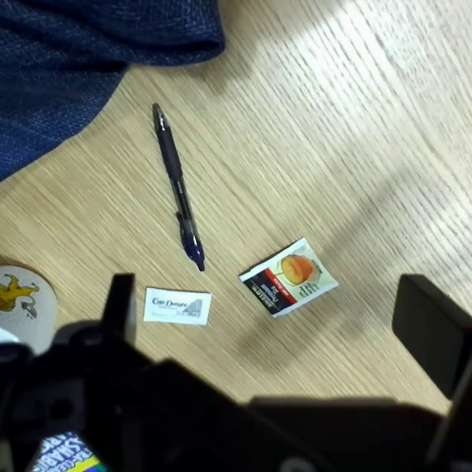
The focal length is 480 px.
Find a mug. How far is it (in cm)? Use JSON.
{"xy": [2, 312], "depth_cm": 35.0}
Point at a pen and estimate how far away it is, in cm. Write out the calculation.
Position in the image: (191, 243)
Opposite edges: (154, 103), (198, 267)
Apparent size = √((198 − 154)² + (267 − 103)²) = 170 px
True size ≈ 13.6 cm
Distance from the camera = focal length × true size ÷ apparent size = 480 × 13.6 ÷ 170 = 38.4 cm
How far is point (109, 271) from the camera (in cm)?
41.3
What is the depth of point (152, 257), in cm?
40.4
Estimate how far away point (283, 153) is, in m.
0.352
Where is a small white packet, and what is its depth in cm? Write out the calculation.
Position in the image: (179, 307)
Opposite edges: (145, 304), (209, 310)
Apparent size = √((209 − 145)² + (310 − 304)²) = 64 px
True size ≈ 5.7 cm
Distance from the camera = focal length × true size ÷ apparent size = 480 × 5.7 ÷ 64 = 42.8 cm
